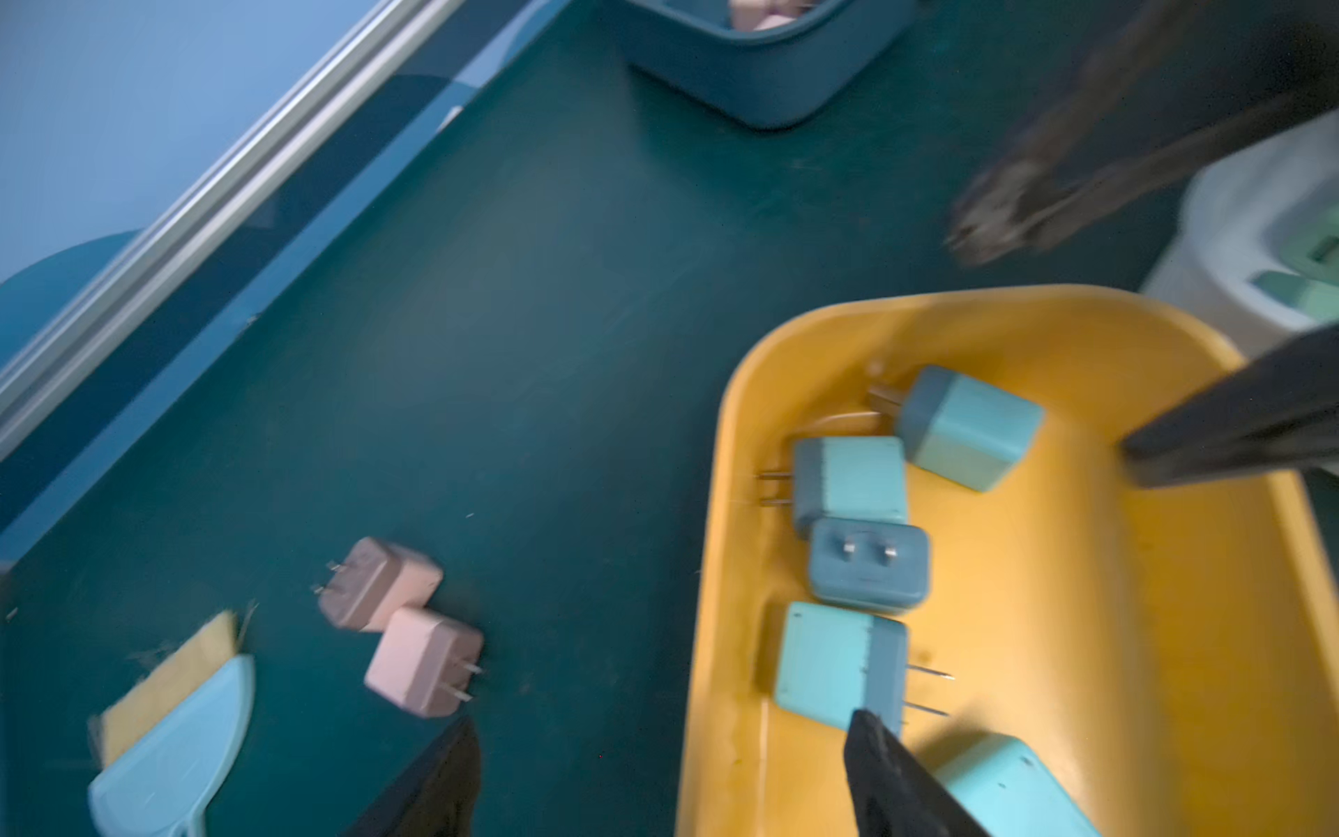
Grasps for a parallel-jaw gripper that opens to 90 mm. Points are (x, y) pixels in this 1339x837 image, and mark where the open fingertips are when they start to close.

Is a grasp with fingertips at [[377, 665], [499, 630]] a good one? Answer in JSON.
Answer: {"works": true}

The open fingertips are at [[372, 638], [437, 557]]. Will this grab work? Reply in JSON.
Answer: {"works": true}

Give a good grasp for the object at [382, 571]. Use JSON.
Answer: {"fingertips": [[356, 653], [455, 561]]}

